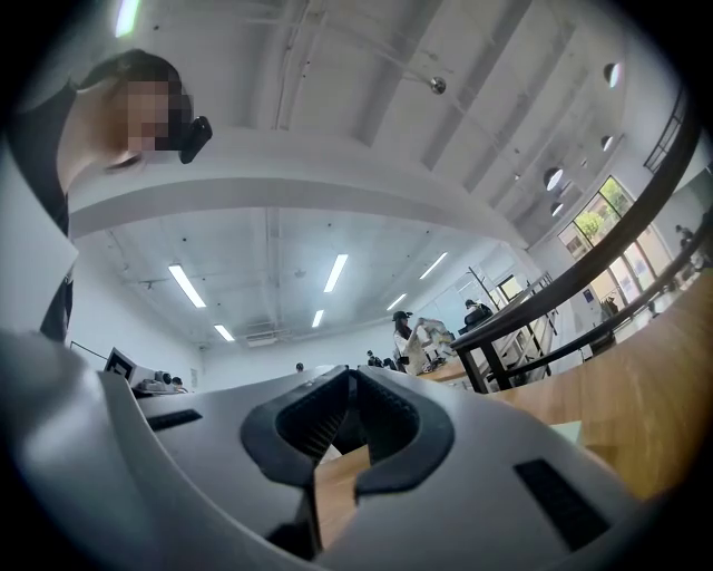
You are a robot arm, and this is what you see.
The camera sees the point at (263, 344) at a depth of 5.3 metres.
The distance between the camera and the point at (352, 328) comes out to 6.9 metres.
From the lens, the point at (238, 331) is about 4.9 metres away.
